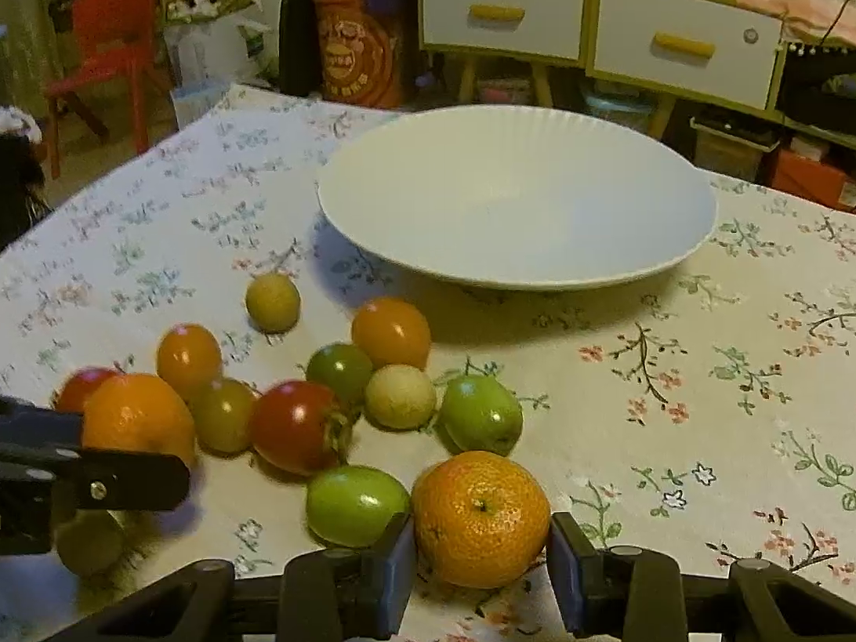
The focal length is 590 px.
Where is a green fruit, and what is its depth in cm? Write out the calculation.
Position in the image: (483, 415)
Opposite edges: (441, 409), (522, 419)
Span in pixels = √((522 - 441)² + (419 - 409)²) = 82 px
True span ≈ 3.0 cm
Depth = focal length × true span / span in pixels = 590 × 3.0 / 82 = 21.6 cm
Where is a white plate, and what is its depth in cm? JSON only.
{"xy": [491, 197], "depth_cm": 34.2}
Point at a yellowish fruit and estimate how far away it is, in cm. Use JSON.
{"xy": [273, 302], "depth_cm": 26.0}
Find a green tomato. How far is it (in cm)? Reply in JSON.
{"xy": [352, 504], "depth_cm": 18.0}
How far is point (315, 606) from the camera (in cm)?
7.8
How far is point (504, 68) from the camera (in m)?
1.178
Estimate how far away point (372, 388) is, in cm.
22.1
